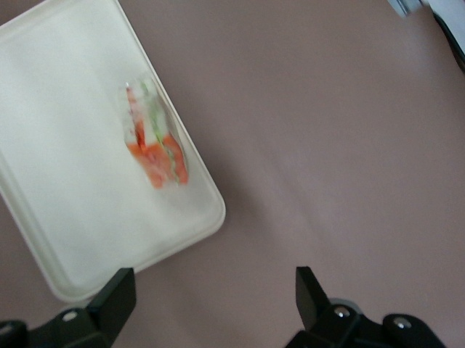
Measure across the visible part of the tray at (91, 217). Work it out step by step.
Real size ≈ 38.9 cm
Edge pixels: (17, 17), (148, 265)
Size in pixels = √((148 − 17)² + (265 − 17)²) = 280 px
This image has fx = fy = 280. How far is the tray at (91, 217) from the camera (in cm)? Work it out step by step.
Depth = focal length × real size / size in pixels = 280 × 38.9 / 280 = 38.9 cm
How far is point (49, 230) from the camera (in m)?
0.388
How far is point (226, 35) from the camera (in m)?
0.375
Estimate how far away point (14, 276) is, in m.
0.394
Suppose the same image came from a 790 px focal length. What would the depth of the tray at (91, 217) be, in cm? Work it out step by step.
Depth = focal length × real size / size in pixels = 790 × 38.9 / 280 = 109.8 cm
